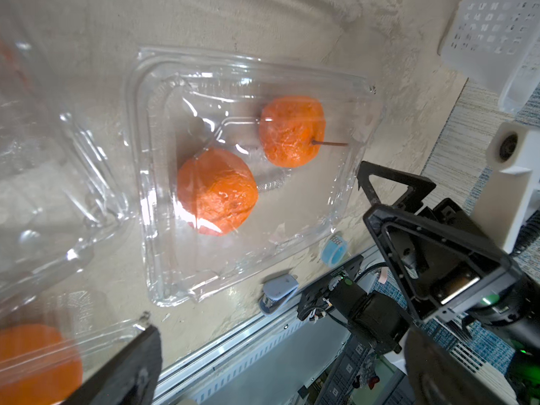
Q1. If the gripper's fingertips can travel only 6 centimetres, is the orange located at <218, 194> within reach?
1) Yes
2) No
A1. 2

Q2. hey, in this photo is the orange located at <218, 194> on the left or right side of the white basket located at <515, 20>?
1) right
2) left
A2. 2

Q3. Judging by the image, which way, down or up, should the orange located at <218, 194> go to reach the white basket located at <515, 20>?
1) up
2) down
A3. 1

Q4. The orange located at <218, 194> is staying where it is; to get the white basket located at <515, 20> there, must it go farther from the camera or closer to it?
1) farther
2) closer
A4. 2

